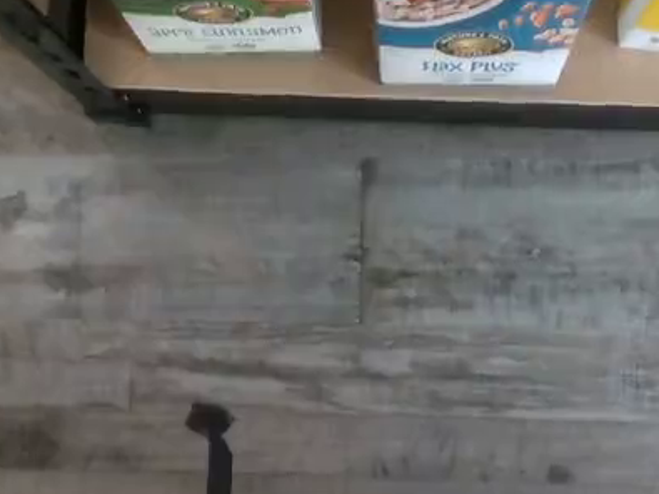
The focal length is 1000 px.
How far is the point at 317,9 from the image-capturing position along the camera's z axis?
2.272 ft

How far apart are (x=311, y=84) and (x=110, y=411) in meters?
0.298

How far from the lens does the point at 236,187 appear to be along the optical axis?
2.642 ft

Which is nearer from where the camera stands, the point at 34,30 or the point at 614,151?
the point at 34,30

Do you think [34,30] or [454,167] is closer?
[34,30]

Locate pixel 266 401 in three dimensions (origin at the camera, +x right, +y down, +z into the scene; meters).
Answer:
(-0.049, 0.120, 0.781)

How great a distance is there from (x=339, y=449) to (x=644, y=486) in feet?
0.763

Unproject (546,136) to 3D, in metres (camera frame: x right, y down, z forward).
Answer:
(0.171, -0.087, 0.787)

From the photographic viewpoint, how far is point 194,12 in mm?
653

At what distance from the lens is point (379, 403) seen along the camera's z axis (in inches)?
30.39

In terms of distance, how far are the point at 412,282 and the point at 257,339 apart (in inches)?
5.09

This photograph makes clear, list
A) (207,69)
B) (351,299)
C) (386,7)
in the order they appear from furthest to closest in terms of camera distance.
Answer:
(351,299) → (207,69) → (386,7)

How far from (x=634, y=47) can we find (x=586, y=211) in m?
0.132

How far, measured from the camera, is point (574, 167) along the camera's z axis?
781mm

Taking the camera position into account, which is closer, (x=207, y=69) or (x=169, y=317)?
(x=207, y=69)

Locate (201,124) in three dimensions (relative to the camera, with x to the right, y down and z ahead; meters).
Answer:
(-0.103, -0.098, 0.815)

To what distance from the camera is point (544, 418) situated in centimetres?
75.8

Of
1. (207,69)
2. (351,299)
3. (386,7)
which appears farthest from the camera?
(351,299)

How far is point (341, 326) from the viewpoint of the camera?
78.2cm

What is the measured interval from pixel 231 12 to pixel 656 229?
0.363 meters

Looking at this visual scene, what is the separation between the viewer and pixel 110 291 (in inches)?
31.65

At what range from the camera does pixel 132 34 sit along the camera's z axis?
0.741 metres

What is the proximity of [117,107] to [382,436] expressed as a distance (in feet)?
1.052
